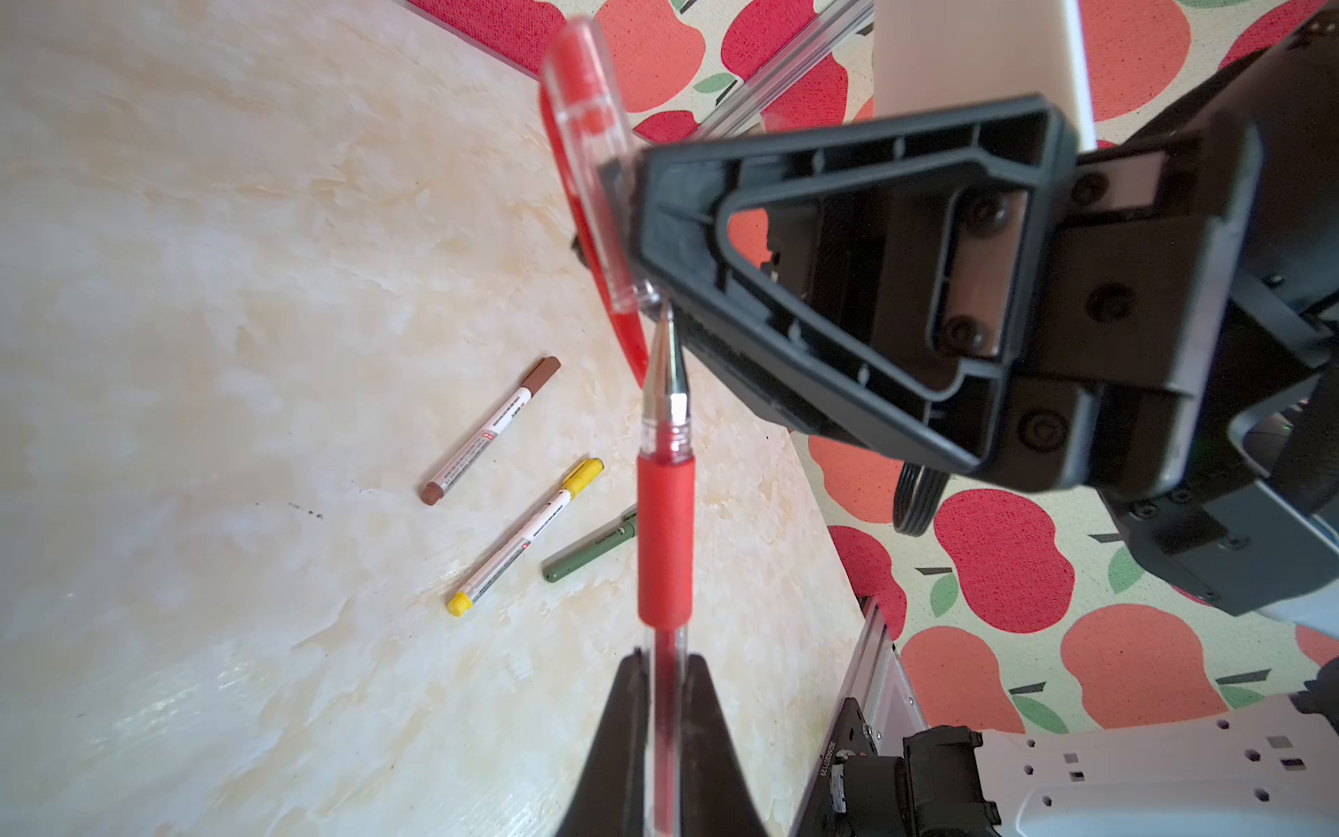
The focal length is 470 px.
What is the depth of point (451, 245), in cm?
33.5
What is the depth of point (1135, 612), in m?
0.564
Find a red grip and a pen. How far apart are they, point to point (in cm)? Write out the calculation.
Red grip: pixel (667, 498), depth: about 7.9 cm
Pen: pixel (481, 579), depth: about 25.7 cm
Difference across the image: about 12.3 cm
Depth difference = 25.7 - 7.9 = 17.8 cm
Total distance = sqrt(difference across the image^2 + depth difference^2) = sqrt(12.3^2 + 17.8^2) = 21.6 cm
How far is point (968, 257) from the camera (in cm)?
9.1
